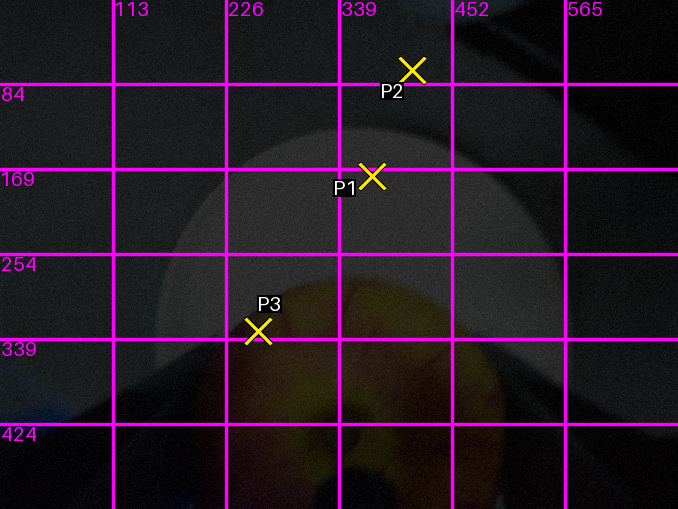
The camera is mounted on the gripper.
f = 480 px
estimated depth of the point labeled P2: 269 mm.
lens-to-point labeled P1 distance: 256 mm.
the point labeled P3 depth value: 95 mm.
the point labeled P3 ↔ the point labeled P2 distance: 217 mm.
